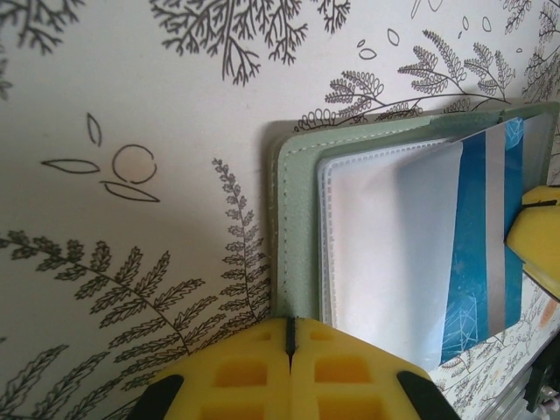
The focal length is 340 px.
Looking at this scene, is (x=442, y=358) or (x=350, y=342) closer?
(x=350, y=342)

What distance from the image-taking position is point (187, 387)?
6.0 centimetres

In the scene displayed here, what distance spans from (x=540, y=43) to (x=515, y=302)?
0.352 feet

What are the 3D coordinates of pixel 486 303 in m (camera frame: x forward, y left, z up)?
(0.133, -0.080, -0.036)

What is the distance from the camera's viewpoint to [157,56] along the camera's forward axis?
0.057 metres

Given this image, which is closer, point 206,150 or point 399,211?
point 206,150

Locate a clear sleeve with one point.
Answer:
(385, 254)

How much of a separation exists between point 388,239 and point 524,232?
0.062 metres

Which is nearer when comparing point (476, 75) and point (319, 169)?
point (319, 169)

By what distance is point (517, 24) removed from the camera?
123 millimetres

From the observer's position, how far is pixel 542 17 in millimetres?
132

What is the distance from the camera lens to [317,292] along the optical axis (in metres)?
0.092

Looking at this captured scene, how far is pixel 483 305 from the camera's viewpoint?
0.435 feet

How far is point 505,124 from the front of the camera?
109mm

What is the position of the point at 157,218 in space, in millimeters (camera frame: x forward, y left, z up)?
(66, 24, -2)

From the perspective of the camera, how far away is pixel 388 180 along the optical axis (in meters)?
0.092

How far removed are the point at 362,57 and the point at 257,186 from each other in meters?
0.042
